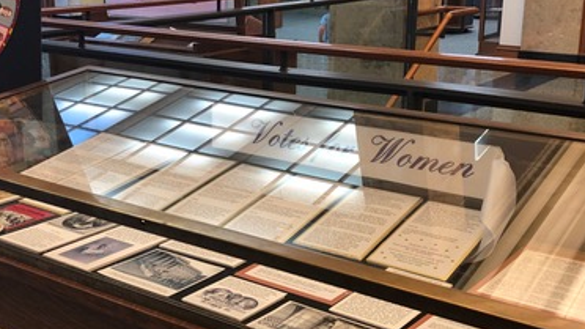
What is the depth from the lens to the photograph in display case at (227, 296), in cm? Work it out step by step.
Edge pixels: (181, 300), (285, 294)
Physical size parallel to the image plane ≈ 17.4 cm
Size in pixels = √((285 - 181)² + (300 - 294)²) = 104 px
Focal length ≈ 820 px
Distance from the camera = focal length · physical size / size in pixels = 820 · 17.4 / 104 = 137.2 cm
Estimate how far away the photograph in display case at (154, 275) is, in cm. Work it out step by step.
Edge pixels: (100, 273), (223, 269)
Physical size parallel to the image plane ≈ 22.2 cm
Size in pixels = √((223 - 100)² + (273 - 269)²) = 123 px
Distance from the camera = focal length · physical size / size in pixels = 820 · 22.2 / 123 = 148.0 cm
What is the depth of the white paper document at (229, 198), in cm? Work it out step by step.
Edge pixels: (166, 211), (280, 173)
Physical size parallel to the image plane ≈ 21.9 cm
Size in pixels = √((280 - 166)² + (211 - 173)²) = 120 px
Distance from the camera = focal length · physical size / size in pixels = 820 · 21.9 / 120 = 149.7 cm
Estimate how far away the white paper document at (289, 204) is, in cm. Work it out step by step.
Edge pixels: (225, 227), (337, 184)
Physical size parallel to the image plane ≈ 20.5 cm
Size in pixels = √((337 - 225)² + (227 - 184)²) = 120 px
Distance from the camera = focal length · physical size / size in pixels = 820 · 20.5 / 120 = 140.1 cm
